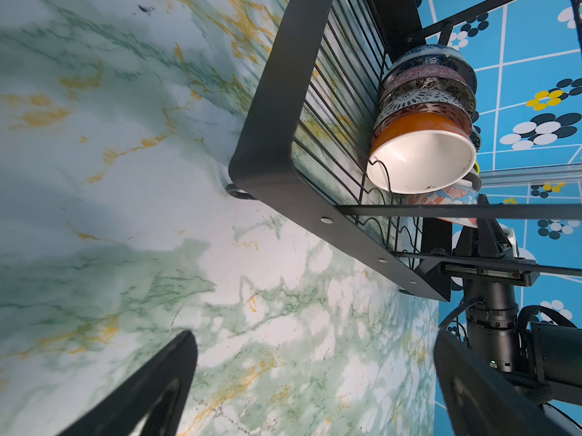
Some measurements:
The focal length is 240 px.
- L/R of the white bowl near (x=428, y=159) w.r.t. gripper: right
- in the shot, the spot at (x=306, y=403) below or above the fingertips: below
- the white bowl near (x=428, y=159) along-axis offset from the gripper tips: 0.245m
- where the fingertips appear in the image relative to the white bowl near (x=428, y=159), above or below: below
